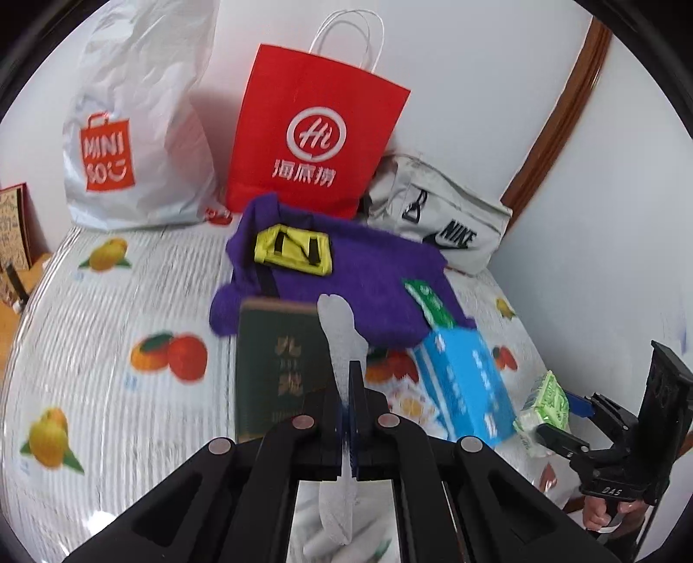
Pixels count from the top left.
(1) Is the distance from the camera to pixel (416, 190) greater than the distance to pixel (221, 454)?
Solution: Yep.
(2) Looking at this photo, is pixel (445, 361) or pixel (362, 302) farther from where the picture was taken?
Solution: Pixel (362, 302).
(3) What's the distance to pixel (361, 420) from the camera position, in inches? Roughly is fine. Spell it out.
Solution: Three inches.
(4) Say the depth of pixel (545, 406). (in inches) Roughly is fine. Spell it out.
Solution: Six inches.
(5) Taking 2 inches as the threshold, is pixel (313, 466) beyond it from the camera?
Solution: Yep.
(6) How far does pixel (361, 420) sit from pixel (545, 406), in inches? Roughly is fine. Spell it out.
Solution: Seven inches.
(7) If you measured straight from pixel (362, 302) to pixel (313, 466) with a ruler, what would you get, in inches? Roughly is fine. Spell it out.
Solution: Twelve inches.
